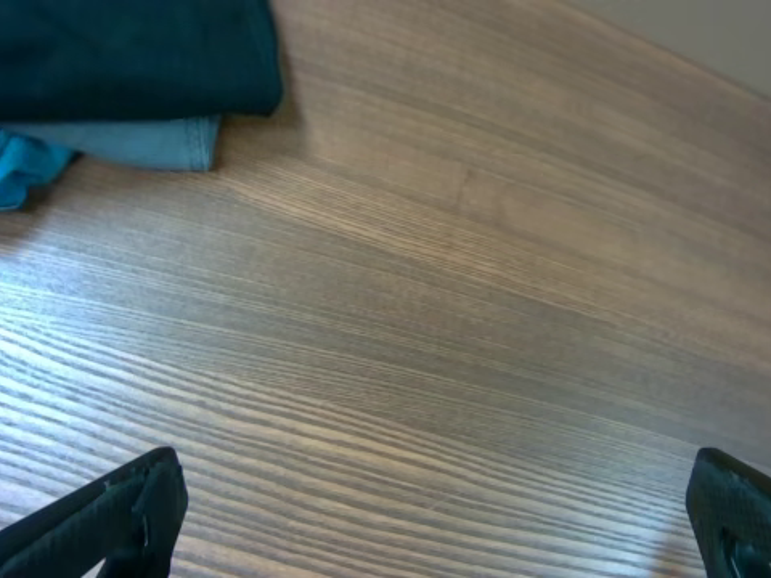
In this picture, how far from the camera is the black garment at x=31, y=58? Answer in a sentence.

From the lens, the black garment at x=31, y=58 is about 25.9 cm away.

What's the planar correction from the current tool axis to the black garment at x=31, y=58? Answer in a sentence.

For the TCP to aim directly at the black garment at x=31, y=58, the required in-plane correction is 20.6 cm left and 6.3 cm up.

